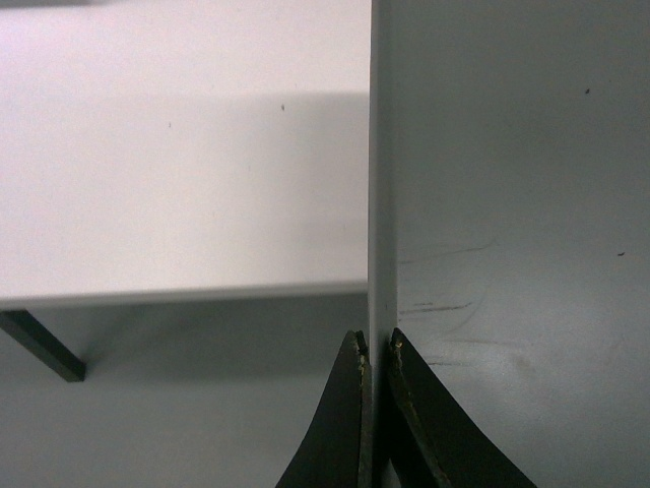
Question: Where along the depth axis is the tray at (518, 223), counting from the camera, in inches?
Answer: 4.8 in.

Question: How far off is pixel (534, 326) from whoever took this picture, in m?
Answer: 0.111 m.

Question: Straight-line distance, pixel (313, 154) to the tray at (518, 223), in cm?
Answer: 18.3 cm.

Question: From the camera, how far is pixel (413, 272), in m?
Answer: 0.116 m.

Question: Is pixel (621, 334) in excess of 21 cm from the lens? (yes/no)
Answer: No.

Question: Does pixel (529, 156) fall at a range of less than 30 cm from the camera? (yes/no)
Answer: Yes.

